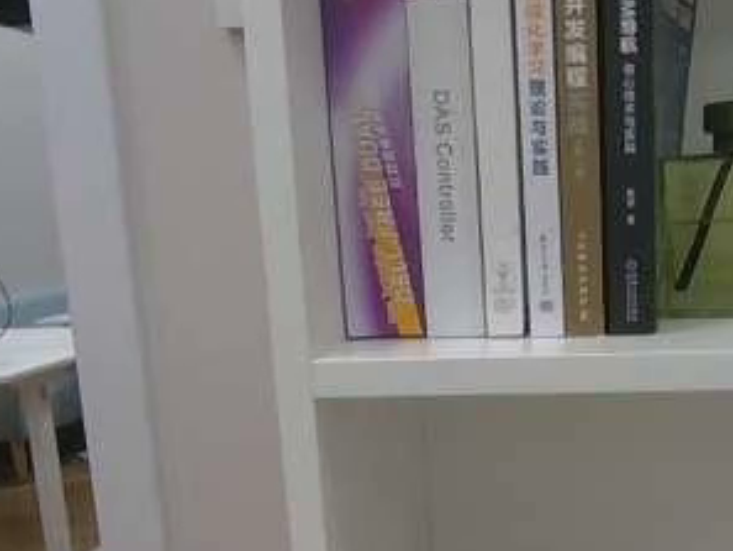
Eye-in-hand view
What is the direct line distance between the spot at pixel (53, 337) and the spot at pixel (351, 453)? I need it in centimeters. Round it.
Approx. 326 centimeters
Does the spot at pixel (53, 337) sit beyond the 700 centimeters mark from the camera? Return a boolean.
False
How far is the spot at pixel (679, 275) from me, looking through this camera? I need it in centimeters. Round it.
Approx. 52 centimeters
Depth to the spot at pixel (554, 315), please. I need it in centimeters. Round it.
Approx. 48 centimeters
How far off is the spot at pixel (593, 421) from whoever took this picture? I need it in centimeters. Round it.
Approx. 67 centimeters
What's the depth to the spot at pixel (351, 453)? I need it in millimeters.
Approx. 516 millimeters
